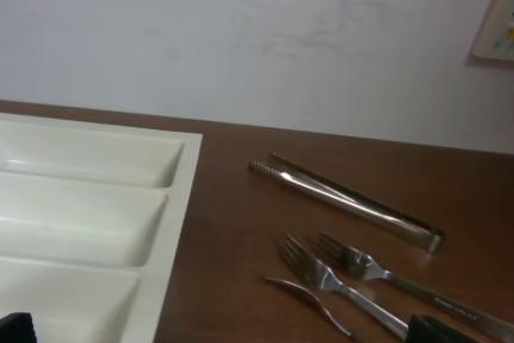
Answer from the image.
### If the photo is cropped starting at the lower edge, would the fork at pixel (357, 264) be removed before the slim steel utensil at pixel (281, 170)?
yes

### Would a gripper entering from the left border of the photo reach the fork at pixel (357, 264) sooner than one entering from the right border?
no

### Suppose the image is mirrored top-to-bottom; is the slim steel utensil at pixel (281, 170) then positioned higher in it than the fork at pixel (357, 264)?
no

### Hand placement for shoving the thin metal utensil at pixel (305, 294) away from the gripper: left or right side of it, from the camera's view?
left

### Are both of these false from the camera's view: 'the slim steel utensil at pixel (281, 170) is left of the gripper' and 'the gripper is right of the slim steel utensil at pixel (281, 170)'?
yes

